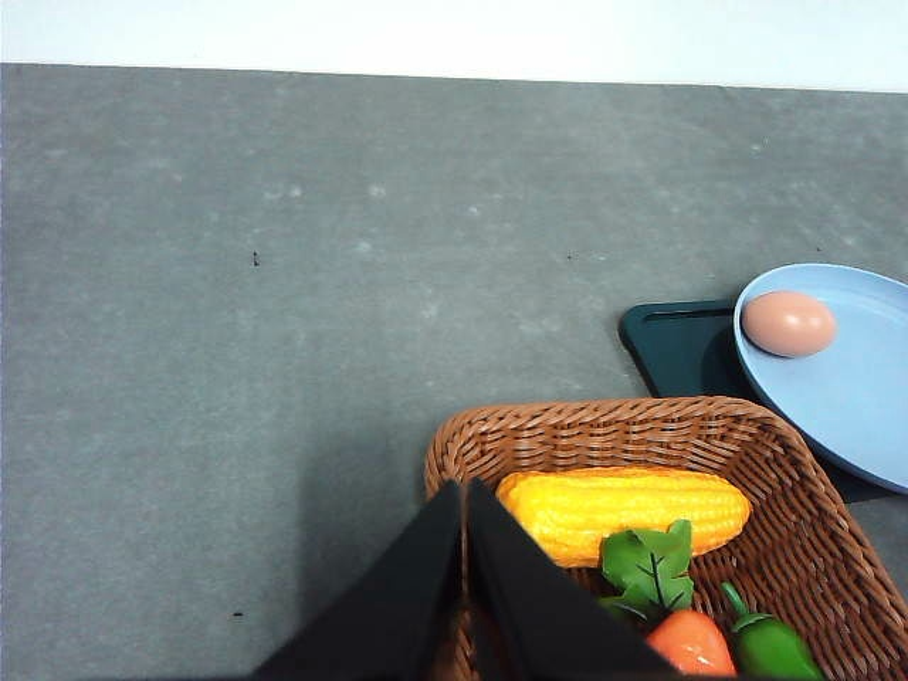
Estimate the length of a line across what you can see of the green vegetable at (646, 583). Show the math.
Physical size: about 3.8 cm
Edge pixels: (645, 529), (647, 617)
Size in pixels = sqrt((647 - 645)^2 + (617 - 529)^2) = 88 px
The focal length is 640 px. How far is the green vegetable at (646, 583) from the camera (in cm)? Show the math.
Distance = focal length * physical size / size in pixels = 640 * 3.8 / 88 = 27.6 cm
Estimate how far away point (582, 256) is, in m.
0.528
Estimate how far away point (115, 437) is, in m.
0.361
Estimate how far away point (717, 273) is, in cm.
53.6
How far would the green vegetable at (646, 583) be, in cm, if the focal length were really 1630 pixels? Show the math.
Distance = focal length * physical size / size in pixels = 1630 * 3.8 / 88 = 70.4 cm
